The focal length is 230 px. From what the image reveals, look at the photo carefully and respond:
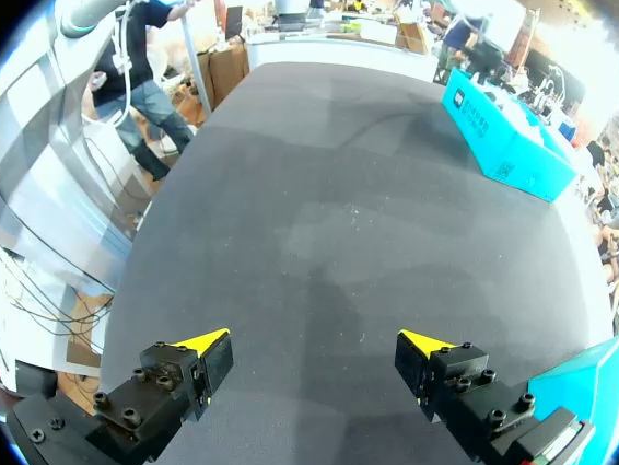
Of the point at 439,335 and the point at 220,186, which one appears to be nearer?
the point at 439,335

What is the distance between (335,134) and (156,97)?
1.132 metres

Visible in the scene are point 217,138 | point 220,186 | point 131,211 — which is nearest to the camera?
point 220,186

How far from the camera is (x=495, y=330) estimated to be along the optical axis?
0.731ft

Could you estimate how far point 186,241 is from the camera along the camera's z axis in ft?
0.980

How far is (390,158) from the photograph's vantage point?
1.287ft

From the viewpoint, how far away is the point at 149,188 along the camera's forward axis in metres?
1.099

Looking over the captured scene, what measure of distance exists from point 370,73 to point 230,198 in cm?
70.0

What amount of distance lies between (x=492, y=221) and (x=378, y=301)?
0.923 ft

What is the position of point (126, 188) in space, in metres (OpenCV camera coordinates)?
(-0.986, -0.259, 0.937)

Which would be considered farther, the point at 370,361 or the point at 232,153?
the point at 232,153

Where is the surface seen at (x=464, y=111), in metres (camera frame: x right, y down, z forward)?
(0.403, -0.332, 0.445)

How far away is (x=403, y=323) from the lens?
240mm

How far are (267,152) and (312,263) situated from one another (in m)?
0.230

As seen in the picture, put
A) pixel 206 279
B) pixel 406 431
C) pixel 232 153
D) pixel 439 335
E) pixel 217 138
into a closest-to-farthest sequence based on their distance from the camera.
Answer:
pixel 406 431
pixel 439 335
pixel 206 279
pixel 232 153
pixel 217 138

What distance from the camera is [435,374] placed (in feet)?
0.195

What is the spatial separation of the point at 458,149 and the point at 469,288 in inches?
13.61

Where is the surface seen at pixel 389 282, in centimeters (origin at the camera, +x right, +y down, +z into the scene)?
(9.9, 6.1, 26.7)

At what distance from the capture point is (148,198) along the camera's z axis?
1.123 m

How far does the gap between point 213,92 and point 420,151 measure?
2.034 meters

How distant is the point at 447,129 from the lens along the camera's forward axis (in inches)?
18.74

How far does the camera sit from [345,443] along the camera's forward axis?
0.166 meters

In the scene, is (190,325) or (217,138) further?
(217,138)
